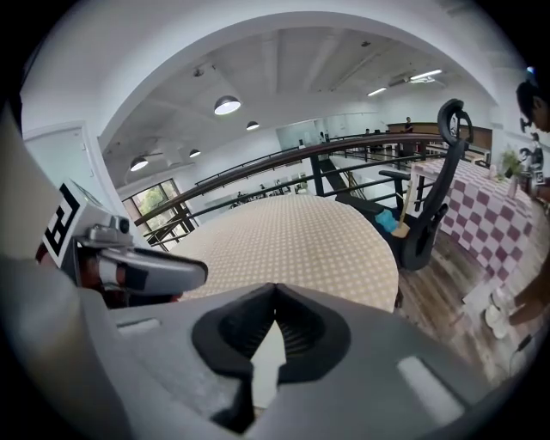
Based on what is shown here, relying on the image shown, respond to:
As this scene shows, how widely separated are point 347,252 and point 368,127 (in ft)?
26.710

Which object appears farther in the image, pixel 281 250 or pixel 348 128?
pixel 348 128

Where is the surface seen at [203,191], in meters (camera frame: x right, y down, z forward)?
(-0.649, -0.264, 1.062)

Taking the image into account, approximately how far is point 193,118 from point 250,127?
2.385 meters

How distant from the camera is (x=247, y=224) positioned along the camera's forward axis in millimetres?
641

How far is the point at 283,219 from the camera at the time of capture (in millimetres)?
575

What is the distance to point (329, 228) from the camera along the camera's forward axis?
0.428 metres

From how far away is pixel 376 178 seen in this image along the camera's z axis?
3316 mm

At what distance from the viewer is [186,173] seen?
6.583 metres

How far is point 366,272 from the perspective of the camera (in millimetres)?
252

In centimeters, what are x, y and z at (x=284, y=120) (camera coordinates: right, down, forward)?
(44.8, -530.0, 587.4)

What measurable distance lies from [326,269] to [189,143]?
747.7 cm

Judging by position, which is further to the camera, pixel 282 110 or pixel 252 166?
pixel 282 110

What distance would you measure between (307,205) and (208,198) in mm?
8397

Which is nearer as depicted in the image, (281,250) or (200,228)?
(281,250)

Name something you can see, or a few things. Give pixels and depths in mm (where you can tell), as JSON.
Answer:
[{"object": "office chair", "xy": [430, 215]}, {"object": "railing", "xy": [257, 168], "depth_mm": 963}]

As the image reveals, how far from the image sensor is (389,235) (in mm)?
666

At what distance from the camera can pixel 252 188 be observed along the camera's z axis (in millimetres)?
7687
